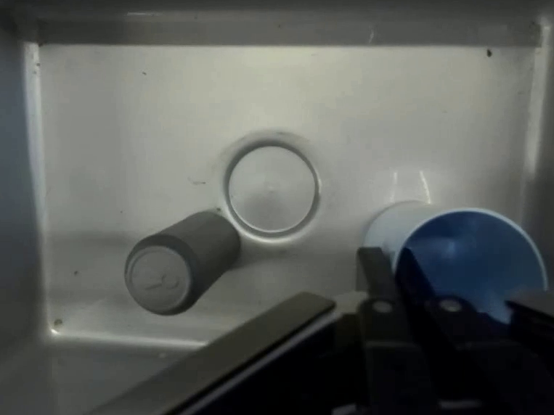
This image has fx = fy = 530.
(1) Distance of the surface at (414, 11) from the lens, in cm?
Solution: 20.9 centimeters
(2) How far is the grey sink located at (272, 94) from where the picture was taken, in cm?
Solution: 22.1 centimeters
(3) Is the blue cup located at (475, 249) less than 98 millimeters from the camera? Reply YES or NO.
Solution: NO
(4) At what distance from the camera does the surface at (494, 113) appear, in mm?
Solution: 207 millimeters
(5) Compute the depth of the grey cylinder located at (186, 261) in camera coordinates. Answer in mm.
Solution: 172 millimeters
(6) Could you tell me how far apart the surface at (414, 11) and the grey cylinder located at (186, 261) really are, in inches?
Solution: 5.1 inches
